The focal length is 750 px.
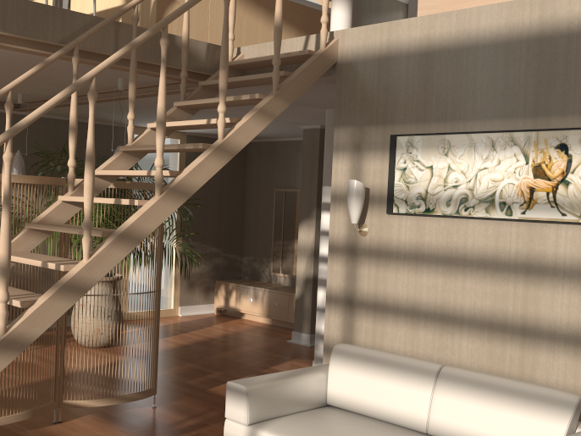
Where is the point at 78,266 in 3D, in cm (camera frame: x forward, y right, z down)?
(373, -106, 24)

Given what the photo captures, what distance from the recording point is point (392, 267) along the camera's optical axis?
15.2 feet

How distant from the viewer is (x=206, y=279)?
10129 mm

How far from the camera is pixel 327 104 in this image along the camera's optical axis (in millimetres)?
6424

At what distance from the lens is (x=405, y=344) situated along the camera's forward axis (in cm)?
456

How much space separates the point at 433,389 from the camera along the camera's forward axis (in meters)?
3.87

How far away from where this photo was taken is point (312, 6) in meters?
7.79

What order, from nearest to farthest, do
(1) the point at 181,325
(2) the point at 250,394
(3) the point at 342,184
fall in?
(2) the point at 250,394, (3) the point at 342,184, (1) the point at 181,325

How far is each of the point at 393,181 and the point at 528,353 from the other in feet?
4.24

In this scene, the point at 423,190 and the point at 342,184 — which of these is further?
the point at 342,184

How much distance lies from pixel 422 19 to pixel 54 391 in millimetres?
3364

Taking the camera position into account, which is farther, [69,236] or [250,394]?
[69,236]

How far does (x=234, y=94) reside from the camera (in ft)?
19.9

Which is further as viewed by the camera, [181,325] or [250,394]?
[181,325]

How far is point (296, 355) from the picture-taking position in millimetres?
7643

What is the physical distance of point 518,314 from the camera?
13.3 ft

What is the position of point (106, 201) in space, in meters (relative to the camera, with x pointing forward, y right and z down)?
(4.22, -1.04, -0.10)

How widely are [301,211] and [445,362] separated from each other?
4138 millimetres

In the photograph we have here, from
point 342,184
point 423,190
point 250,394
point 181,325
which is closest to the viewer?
point 250,394

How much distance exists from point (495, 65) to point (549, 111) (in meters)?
0.42

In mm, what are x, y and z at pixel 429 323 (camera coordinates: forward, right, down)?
(4436, 822, 626)

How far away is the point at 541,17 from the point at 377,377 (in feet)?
6.92

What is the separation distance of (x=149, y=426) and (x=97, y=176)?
1710 millimetres
